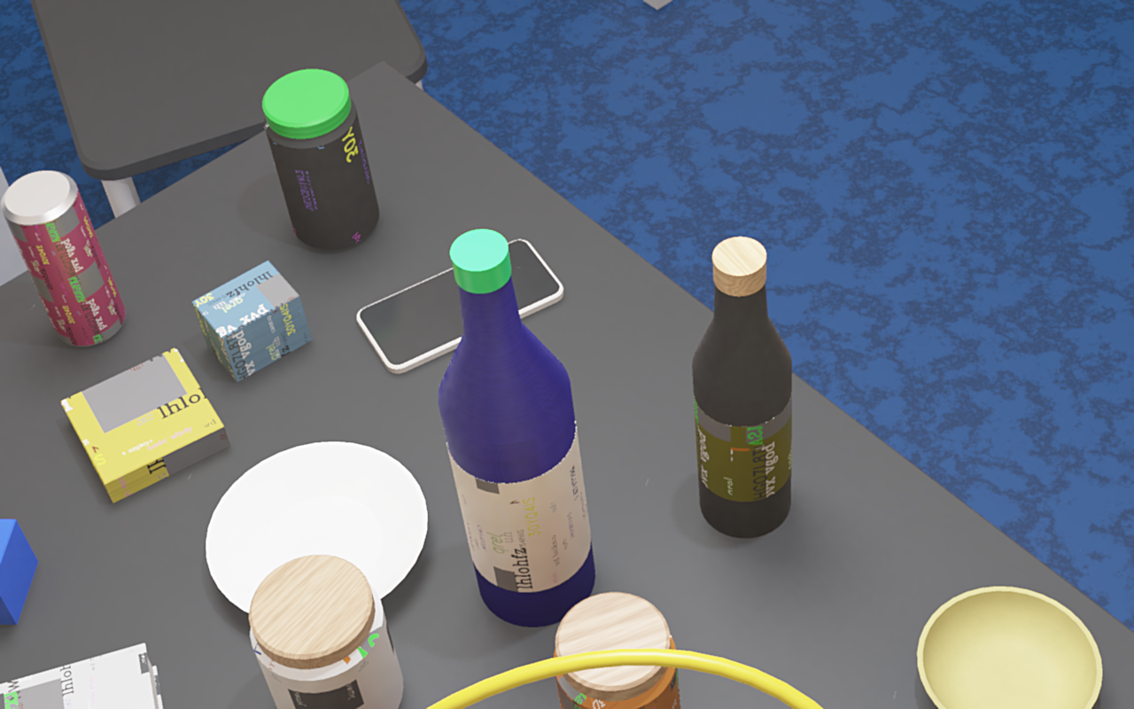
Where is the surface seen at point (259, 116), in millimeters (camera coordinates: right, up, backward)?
(-372, 287, -2208)

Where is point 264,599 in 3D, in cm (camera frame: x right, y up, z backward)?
(-17.5, -14.2, -105.9)

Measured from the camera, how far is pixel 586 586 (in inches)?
45.40

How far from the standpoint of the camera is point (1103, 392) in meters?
2.401

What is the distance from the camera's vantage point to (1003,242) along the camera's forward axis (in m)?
2.594

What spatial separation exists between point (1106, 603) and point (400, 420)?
3.992 ft

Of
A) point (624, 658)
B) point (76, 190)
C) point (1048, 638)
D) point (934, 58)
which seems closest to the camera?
point (624, 658)

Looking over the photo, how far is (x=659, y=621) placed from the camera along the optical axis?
3.297 ft

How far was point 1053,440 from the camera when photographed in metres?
2.356

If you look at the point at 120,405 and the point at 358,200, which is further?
the point at 358,200

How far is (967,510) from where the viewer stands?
1.183 meters

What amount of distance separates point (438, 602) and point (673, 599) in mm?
151

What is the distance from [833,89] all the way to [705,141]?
0.225 metres

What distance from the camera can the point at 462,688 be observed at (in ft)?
3.701

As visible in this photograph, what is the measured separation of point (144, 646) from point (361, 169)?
39.9 centimetres

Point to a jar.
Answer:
(321, 159)

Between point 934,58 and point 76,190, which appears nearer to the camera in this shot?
point 76,190

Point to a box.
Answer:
(145, 424)

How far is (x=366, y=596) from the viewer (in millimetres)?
1054
